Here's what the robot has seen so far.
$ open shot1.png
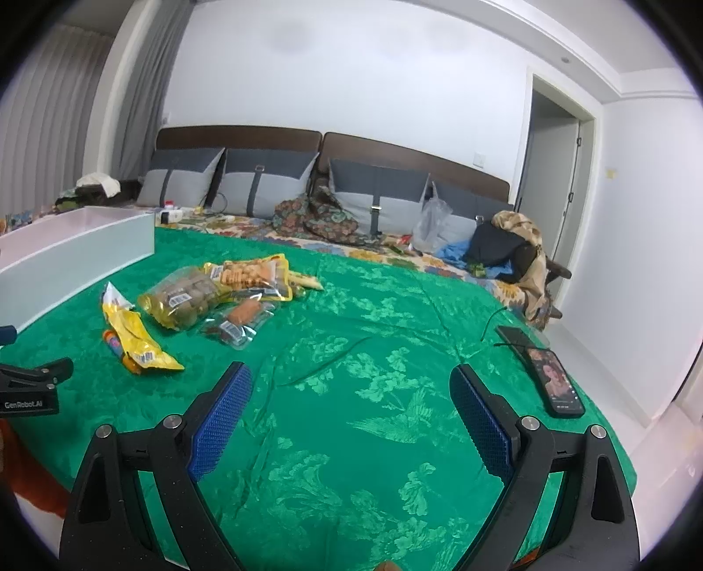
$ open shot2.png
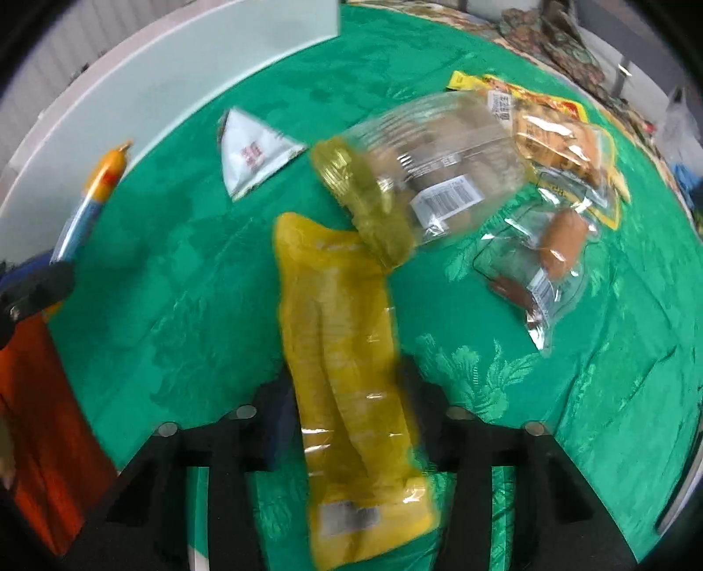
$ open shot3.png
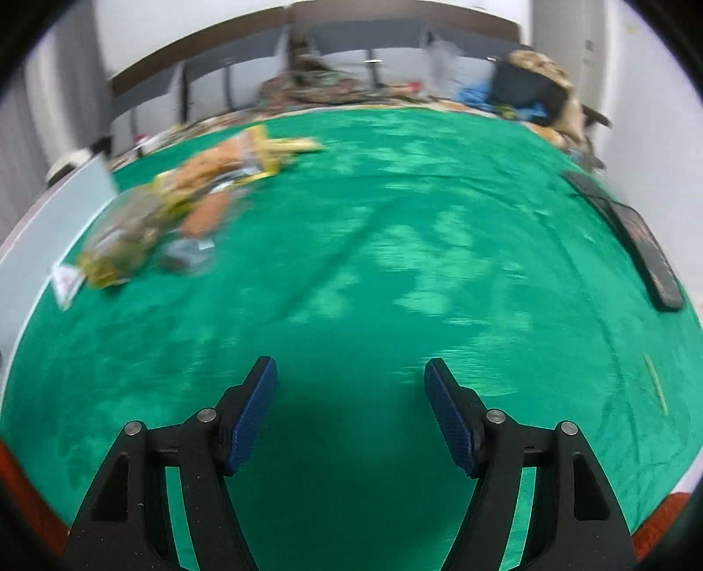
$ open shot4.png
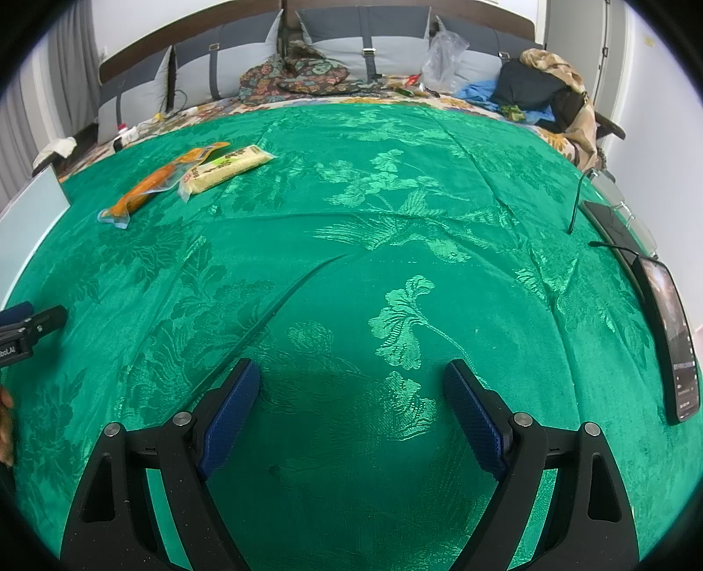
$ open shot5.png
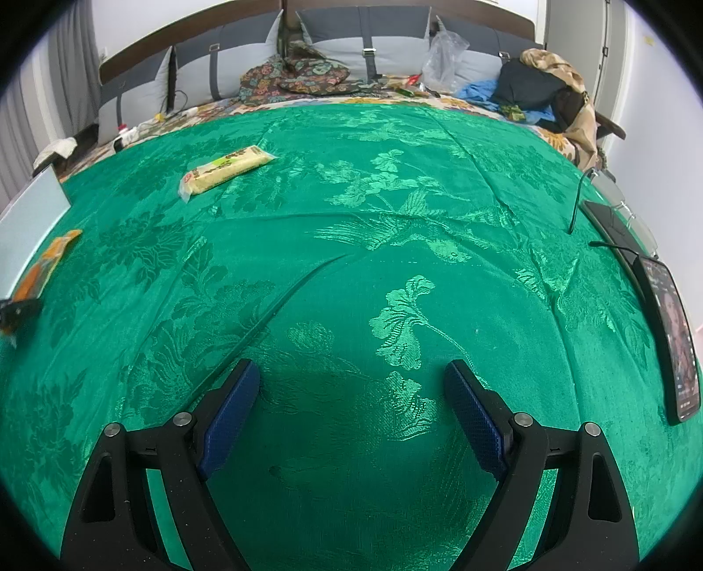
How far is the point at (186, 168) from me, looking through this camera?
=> Roughly 10.8 inches
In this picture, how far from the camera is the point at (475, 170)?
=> Roughly 9.5 inches
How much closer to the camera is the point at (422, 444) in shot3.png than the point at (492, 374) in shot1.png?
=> 9.4 inches
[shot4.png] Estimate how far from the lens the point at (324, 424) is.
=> Roughly 4.2 inches
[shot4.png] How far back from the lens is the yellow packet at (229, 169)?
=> Roughly 9.1 inches
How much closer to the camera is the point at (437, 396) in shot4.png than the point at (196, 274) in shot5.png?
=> 1.9 inches
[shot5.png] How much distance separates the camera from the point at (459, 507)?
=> Roughly 3.1 inches
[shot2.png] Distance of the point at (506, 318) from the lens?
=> Roughly 5.2 inches
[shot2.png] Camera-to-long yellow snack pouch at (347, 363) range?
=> Roughly 4.1 inches
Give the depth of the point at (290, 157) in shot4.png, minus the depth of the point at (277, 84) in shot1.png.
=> -45.8 inches
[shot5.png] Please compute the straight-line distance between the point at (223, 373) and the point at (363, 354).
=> Roughly 2.7 inches
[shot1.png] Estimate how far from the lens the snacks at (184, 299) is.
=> Roughly 11.8 inches
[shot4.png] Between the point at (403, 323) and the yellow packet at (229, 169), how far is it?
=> Roughly 8.7 inches
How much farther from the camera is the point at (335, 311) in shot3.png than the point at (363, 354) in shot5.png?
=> 1.6 inches
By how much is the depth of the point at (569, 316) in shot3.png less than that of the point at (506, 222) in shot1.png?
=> 45.8 inches
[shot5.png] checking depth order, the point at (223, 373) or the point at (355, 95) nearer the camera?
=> The point at (223, 373)
